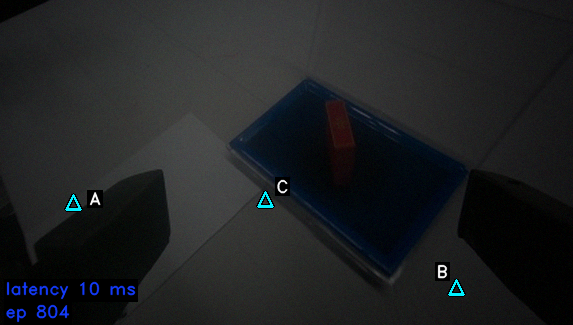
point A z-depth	22 cm
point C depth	20 cm
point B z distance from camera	16 cm
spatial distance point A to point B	26 cm
